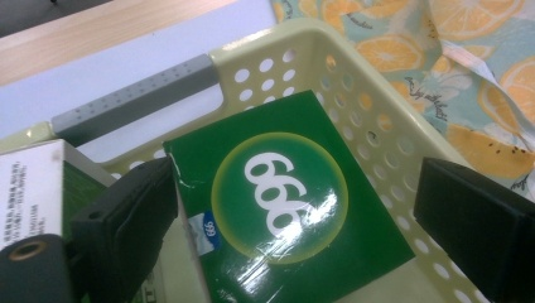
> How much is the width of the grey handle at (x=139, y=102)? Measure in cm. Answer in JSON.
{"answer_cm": 1.5}
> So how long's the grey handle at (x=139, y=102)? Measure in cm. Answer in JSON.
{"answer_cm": 7.8}
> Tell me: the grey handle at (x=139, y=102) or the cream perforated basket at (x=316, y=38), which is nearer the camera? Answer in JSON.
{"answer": "grey handle"}
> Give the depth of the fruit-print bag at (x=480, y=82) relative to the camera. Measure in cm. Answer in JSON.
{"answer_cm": 15.3}
